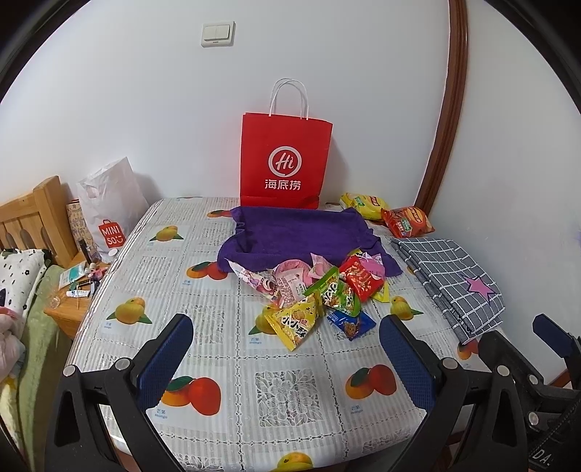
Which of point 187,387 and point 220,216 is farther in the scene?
point 220,216

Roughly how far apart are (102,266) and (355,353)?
803mm

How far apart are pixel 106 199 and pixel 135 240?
17.6 cm

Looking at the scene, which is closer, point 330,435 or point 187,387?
point 330,435

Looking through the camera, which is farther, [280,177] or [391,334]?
[280,177]

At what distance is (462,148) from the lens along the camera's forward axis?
21.37 inches

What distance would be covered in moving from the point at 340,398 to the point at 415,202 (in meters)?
0.83

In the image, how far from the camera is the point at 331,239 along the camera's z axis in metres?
0.55

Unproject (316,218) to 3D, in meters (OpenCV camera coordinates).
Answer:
(0.081, -0.091, 0.596)

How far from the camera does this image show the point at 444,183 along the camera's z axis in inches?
26.51

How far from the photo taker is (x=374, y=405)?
232 millimetres

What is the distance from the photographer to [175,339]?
0.09 metres

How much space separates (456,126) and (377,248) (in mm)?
608

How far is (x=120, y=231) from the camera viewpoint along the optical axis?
538mm

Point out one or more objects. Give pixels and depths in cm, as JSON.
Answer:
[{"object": "yellow packet", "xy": [296, 321], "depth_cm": 30.7}, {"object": "purple towel", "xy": [301, 232], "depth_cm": 55.3}]

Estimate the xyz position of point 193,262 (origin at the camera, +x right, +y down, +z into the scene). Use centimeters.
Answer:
(-18.7, 2.1, 42.5)

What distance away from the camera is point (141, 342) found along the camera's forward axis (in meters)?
0.26

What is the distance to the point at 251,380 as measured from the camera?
25.4 cm
